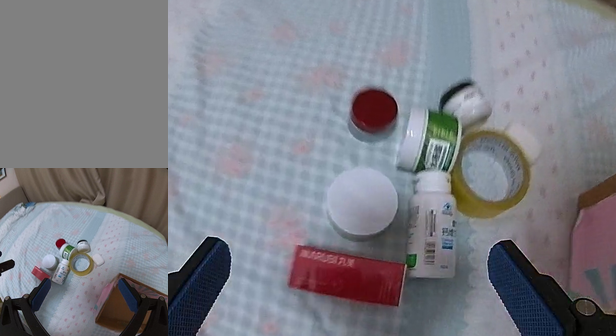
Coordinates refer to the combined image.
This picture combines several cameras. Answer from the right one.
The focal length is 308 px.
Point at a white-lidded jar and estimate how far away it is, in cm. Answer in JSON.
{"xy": [361, 203], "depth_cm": 28.7}
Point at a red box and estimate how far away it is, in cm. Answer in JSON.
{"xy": [346, 281], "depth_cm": 24.5}
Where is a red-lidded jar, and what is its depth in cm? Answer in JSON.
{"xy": [373, 108], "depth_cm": 32.2}
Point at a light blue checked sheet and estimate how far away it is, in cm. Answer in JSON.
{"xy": [210, 98], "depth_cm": 34.6}
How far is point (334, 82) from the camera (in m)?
0.366
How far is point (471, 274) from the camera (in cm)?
27.9
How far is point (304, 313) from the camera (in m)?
0.255
